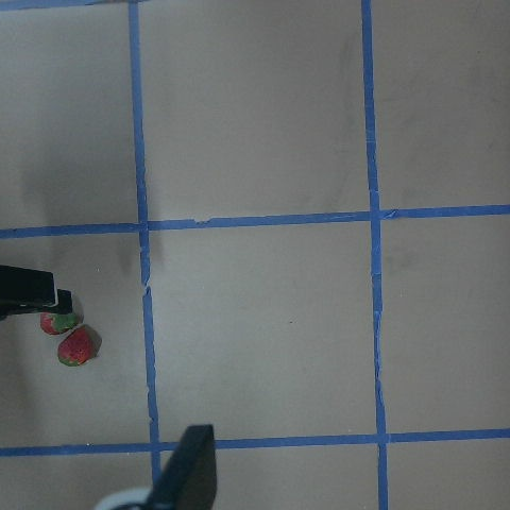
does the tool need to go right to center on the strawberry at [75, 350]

Nope.

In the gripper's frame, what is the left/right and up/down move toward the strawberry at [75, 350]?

Go 26.9 centimeters left and 7.3 centimeters down.

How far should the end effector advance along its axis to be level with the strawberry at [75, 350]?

Around 33.3 centimeters forward.

